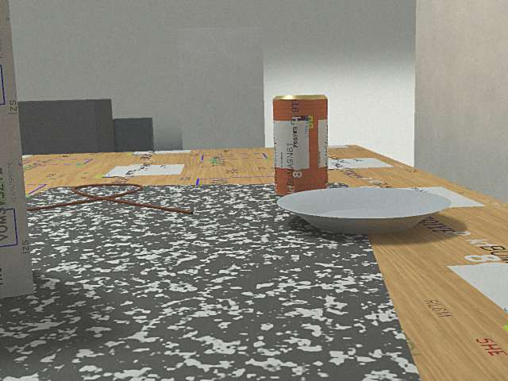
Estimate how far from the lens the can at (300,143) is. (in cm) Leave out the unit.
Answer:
72.1
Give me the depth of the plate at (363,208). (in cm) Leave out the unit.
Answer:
64.5
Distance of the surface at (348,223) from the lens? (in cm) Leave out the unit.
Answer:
53.4
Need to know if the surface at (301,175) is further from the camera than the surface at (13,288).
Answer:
yes
